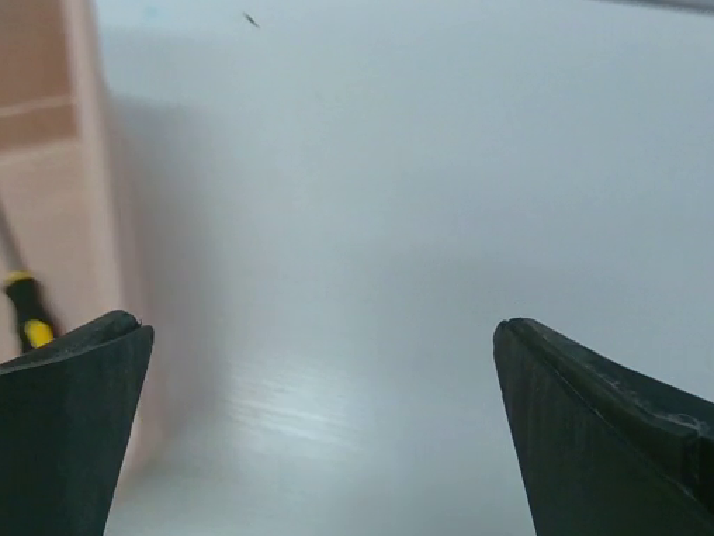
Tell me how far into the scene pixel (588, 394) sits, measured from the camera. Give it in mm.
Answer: 100 mm
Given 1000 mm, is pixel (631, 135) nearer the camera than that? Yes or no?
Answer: Yes
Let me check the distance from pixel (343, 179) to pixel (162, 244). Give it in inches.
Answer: 5.5 in
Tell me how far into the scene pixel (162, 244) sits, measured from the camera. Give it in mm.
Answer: 428 mm
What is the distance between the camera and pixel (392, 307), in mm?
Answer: 421 mm
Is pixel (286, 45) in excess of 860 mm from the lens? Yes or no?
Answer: No
